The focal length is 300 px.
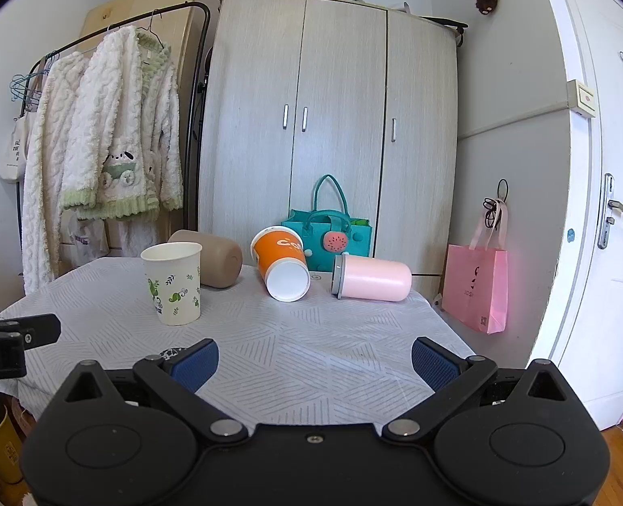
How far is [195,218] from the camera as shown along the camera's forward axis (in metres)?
1.084

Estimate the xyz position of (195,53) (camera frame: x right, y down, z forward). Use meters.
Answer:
(-0.552, -0.973, 1.139)

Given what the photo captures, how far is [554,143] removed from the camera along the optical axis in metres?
0.592

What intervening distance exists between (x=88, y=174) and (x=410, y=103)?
3.856 ft

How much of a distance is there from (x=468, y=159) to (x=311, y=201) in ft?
2.287

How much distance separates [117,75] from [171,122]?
0.335 metres

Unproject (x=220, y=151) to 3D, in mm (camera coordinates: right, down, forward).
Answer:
(-341, -385, 1057)

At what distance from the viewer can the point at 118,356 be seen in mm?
223

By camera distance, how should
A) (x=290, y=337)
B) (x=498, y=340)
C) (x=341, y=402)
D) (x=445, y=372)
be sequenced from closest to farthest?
(x=445, y=372) → (x=341, y=402) → (x=290, y=337) → (x=498, y=340)

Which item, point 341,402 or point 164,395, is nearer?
point 164,395

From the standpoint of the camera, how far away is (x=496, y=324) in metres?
0.790

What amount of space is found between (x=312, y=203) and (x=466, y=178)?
26.26 inches

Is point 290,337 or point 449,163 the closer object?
point 290,337

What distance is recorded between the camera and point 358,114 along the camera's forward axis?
1.085 m

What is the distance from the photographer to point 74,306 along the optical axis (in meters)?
0.300

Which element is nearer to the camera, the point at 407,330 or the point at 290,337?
the point at 290,337

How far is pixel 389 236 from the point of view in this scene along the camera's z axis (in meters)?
1.207

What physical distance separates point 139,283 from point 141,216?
0.555 meters

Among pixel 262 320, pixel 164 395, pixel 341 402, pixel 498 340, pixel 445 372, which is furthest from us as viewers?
pixel 498 340

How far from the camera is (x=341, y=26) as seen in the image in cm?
98.6

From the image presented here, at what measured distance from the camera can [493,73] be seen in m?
0.850

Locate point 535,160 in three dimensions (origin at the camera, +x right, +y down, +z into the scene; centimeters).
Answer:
(66.9, -29.1, 68.8)

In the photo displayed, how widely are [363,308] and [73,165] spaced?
80.1cm
